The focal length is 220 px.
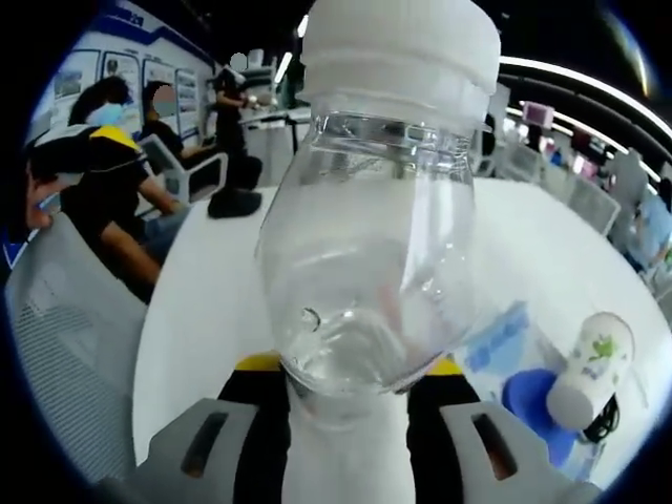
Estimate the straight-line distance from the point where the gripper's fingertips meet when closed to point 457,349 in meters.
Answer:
0.084

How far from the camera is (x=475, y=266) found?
244 mm

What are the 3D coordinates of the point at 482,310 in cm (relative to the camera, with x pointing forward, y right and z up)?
(19.1, 13.8, -5.4)

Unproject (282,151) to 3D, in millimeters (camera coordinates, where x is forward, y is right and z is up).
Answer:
(1447, -461, 765)

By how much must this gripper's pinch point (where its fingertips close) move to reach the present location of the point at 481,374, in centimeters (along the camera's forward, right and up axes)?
(0.6, 9.5, -3.7)

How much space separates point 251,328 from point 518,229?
45.6 centimetres

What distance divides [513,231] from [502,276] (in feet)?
0.529

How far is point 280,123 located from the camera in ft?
4.244

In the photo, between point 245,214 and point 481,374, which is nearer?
point 481,374

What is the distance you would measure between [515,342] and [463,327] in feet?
0.183

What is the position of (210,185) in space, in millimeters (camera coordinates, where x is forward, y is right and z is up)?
(1199, -882, 465)

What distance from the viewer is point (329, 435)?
0.356ft

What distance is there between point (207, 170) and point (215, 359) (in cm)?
137.8

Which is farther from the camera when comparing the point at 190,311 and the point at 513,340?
the point at 190,311

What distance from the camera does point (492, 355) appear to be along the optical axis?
0.144m

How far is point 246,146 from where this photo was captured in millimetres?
1416

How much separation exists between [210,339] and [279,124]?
5.085 feet

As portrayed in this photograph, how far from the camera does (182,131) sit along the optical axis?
216.2 cm

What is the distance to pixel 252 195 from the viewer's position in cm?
33.2

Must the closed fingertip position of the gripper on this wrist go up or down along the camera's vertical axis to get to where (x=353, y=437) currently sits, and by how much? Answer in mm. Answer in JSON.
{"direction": "down", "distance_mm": 60}

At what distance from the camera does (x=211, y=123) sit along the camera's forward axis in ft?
8.794

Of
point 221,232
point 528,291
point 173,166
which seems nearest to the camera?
point 528,291

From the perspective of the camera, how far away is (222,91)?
4.443ft

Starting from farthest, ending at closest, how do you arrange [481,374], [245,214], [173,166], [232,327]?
[173,166] → [245,214] → [232,327] → [481,374]

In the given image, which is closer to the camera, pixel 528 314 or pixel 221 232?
pixel 528 314

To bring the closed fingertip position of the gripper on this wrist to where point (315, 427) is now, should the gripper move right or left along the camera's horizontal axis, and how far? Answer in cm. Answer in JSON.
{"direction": "left", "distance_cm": 3.1}

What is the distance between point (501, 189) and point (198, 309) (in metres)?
0.721
